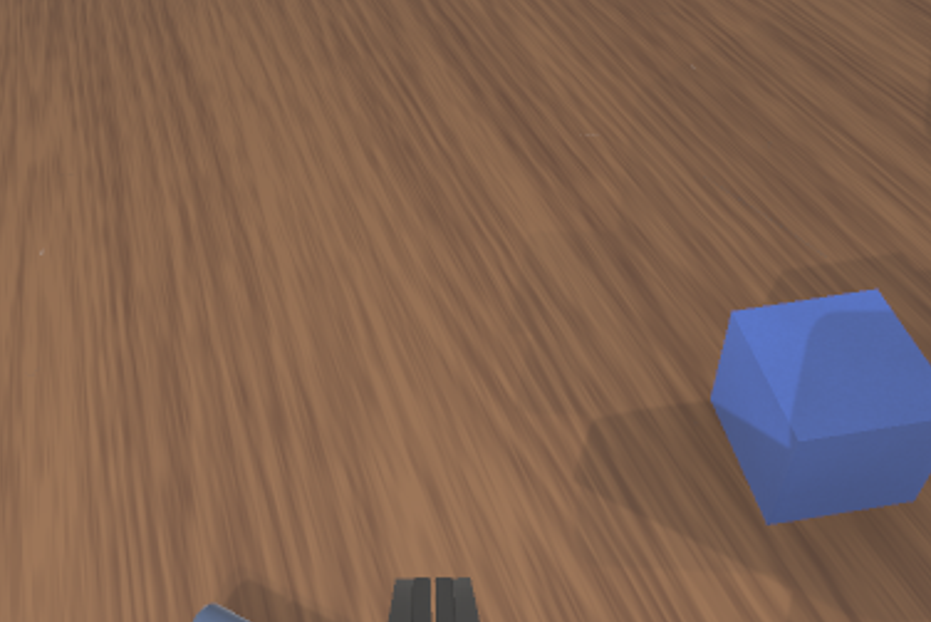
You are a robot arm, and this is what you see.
Input: Gripper-to-cube alignment offset, please. Measure in millimetres. Answer in JSON. Use signs: + is right and down.
Output: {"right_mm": 70, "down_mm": -17}
Input: Is the cube still farther away than 20 millimetres along the line the tool tip is pointing? Answer in JSON.
Output: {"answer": true}
Input: can u tell if the spot at x=276, y=214 is left or right of gripper
Answer in JSON.
Output: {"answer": "left"}
